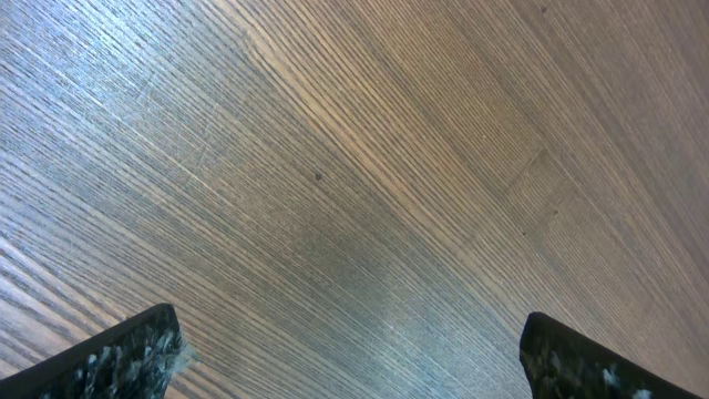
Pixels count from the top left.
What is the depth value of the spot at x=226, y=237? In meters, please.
0.168 meters.
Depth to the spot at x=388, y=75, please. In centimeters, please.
19.1 centimeters.
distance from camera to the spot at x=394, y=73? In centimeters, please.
19.2 centimeters.
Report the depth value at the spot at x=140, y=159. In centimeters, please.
15.4 centimeters.
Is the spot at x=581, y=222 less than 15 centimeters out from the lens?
No.
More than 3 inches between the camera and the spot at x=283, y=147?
Yes.
